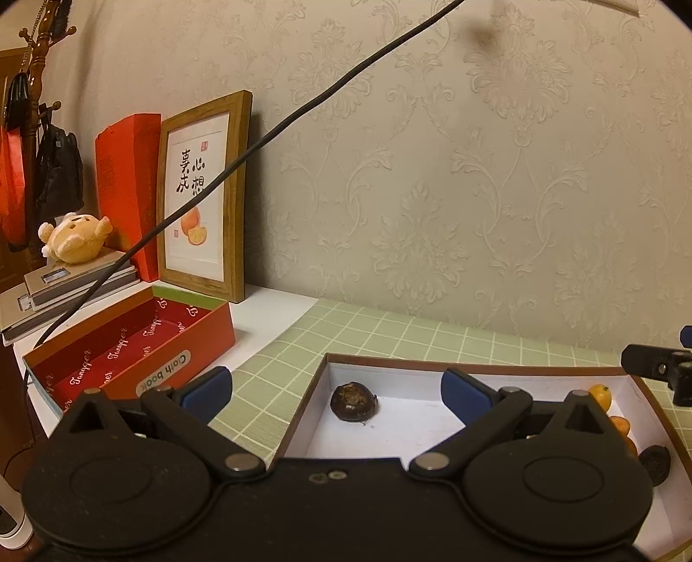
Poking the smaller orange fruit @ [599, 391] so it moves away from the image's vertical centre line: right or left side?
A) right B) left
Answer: B)
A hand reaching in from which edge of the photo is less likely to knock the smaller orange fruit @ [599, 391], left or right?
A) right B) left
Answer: B)
